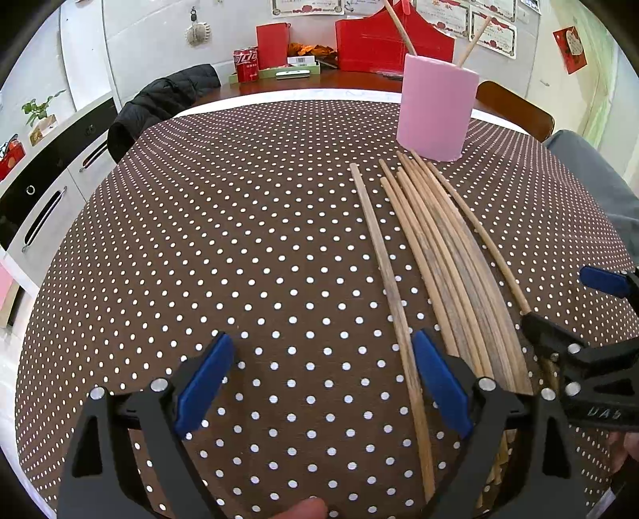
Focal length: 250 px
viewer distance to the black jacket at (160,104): 16.4 inches.
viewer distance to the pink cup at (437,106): 7.0 inches.
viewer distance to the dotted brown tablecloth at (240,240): 6.2 inches.
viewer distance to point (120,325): 4.7 inches.
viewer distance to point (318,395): 4.0 inches.
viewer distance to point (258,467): 3.2 inches.
